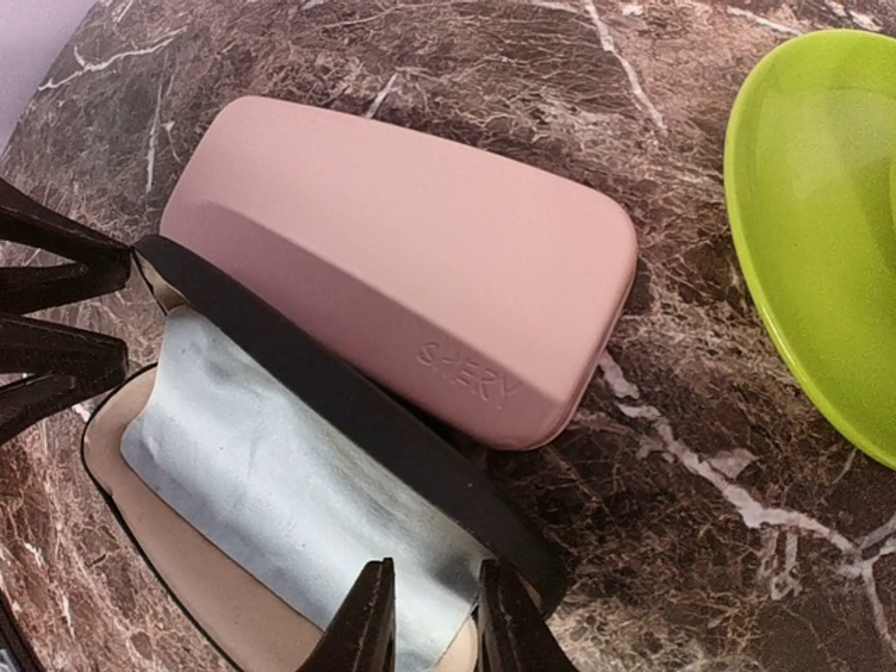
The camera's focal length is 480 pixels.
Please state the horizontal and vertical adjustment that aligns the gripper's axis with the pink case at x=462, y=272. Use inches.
Move 0.2in right and 2.0in up.

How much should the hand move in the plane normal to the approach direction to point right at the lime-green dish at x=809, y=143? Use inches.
The gripper should go 4.8in right and 3.7in up.

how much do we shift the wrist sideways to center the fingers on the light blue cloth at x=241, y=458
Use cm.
Maybe 6.3cm left.

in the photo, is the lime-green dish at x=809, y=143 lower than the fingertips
No.

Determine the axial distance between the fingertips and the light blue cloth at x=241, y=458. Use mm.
Roughly 49mm ahead of the tips.

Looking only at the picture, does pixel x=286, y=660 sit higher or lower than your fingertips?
Pixel x=286, y=660 is lower in the picture.

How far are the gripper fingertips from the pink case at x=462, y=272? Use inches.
approx 2.8in

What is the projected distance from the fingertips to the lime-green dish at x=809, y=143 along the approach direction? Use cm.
6.9cm from the fingertips.

